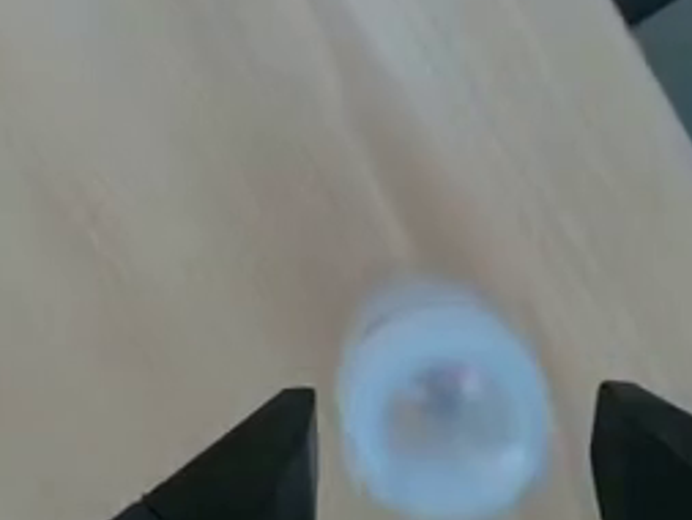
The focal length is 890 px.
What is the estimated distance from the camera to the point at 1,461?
34.4 centimetres

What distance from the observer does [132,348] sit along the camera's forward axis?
13.36 inches

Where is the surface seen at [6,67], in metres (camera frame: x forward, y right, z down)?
(0.326, -0.123, -0.070)

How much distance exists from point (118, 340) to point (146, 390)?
22 millimetres

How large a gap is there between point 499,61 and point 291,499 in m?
0.130

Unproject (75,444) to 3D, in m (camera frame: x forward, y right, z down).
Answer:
(0.343, -0.104, 0.071)

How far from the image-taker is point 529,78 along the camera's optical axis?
0.194 meters

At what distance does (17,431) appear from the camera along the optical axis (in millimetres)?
342

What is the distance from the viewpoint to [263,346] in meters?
0.339

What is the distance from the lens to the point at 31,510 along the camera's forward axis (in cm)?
34.6

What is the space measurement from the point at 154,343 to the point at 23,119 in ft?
0.314

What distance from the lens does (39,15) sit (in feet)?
1.066

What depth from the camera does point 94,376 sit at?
0.341 metres

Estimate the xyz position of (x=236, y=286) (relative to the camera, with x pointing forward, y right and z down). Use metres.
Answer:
(0.338, -0.041, 0.010)

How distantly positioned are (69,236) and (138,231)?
0.026 metres

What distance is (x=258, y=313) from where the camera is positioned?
13.28 inches

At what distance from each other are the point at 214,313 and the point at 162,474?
6.7cm

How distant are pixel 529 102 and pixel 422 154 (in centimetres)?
2.6
